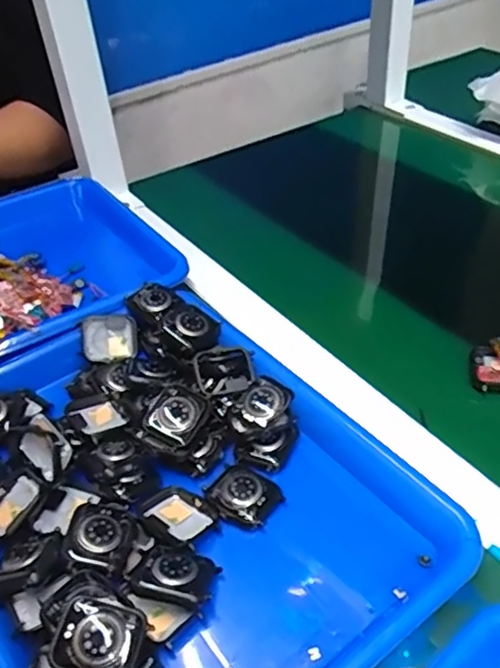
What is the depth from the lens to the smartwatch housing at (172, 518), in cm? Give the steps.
Edges: (151, 534), (200, 498)
Real span across the line of sight ≈ 3.8 cm
Apparent span = √((200 − 151)² + (534 − 498)²) = 61 px
Focal length ≈ 590 px
Depth = focal length × real span / apparent span = 590 × 3.8 / 61 = 36.8 cm
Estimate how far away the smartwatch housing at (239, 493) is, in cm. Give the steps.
Edges: (218, 477), (267, 520)
Real span across the line of sight ≈ 4.1 cm
Apparent span = √((267 − 218)² + (520 − 477)²) = 65 px
Depth = focal length × real span / apparent span = 590 × 4.1 / 65 = 37.2 cm
